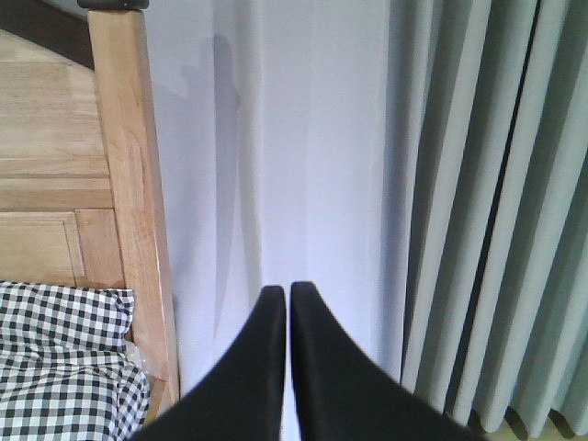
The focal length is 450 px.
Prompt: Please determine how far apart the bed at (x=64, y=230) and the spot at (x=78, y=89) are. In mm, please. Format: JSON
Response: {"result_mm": 228}

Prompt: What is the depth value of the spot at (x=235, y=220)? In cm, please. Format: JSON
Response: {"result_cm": 84.8}

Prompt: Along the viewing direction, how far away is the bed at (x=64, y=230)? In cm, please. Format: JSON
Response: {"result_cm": 73.7}

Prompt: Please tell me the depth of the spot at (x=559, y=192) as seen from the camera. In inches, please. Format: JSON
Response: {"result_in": 36.8}

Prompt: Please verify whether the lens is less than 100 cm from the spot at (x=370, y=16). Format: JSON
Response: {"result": true}

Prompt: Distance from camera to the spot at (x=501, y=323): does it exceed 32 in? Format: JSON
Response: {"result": true}

